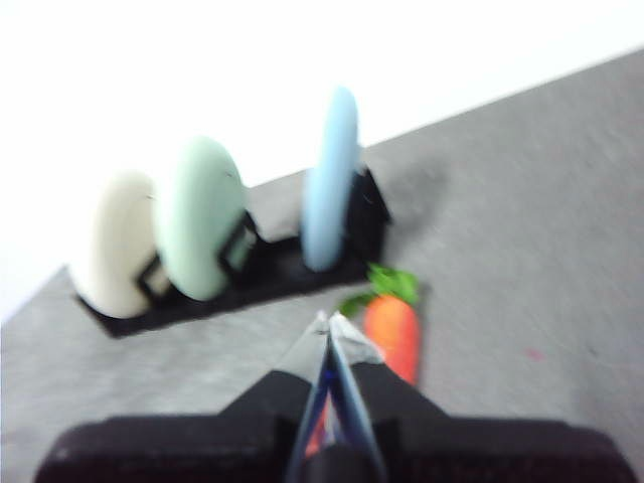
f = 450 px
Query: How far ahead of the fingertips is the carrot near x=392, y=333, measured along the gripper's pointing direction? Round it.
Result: approximately 19 cm
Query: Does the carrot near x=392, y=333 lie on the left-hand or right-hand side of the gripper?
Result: right
